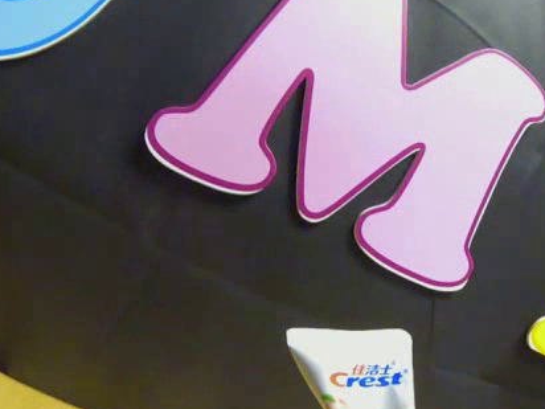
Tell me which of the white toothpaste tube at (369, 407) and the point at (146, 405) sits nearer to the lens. white toothpaste tube at (369, 407)
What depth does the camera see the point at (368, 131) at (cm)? 39.7
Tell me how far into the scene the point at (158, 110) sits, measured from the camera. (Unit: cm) 36.5
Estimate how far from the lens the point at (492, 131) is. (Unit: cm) 42.1
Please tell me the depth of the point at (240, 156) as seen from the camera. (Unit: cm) 37.9
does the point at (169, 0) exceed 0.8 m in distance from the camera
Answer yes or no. no
